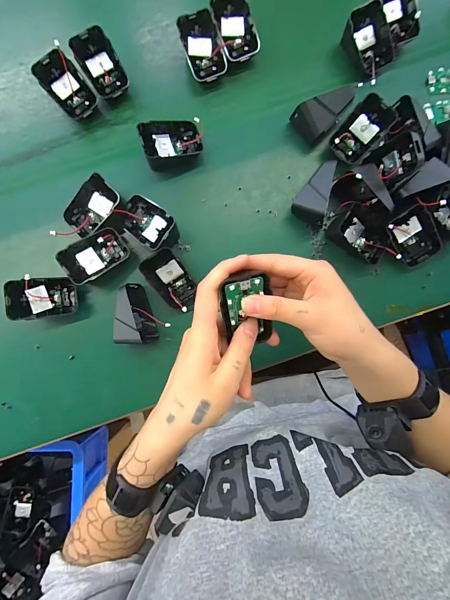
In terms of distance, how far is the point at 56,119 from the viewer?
1.255ft

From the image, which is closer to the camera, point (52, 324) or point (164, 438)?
point (164, 438)

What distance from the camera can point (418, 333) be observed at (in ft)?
1.92

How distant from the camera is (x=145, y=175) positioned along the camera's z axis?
14.86 inches

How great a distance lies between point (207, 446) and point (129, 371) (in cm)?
13.5

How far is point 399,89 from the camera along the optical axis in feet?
1.23

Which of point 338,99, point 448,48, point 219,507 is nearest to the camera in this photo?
point 219,507

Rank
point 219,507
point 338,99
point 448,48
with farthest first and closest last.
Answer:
point 448,48 → point 338,99 → point 219,507

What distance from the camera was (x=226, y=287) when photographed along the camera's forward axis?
0.24m

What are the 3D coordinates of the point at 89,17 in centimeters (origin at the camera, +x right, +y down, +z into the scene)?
(-18.6, -39.0, 41.2)

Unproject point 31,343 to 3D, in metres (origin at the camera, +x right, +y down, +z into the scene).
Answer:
(-0.233, 0.053, 0.361)

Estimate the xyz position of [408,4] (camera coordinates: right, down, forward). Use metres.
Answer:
(0.225, -0.362, 0.366)

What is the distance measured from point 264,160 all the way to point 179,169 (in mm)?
107

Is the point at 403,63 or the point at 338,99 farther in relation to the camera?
the point at 403,63

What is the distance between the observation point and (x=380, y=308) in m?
0.36

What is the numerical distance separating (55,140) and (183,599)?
0.47m

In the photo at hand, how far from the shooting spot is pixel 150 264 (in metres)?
0.33

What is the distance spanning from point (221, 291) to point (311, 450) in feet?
0.51

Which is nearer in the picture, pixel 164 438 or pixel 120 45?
pixel 164 438

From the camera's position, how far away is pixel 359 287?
0.37m

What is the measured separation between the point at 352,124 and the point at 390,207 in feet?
0.37

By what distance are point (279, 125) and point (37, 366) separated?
420 mm

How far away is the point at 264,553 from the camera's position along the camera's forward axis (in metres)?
0.20
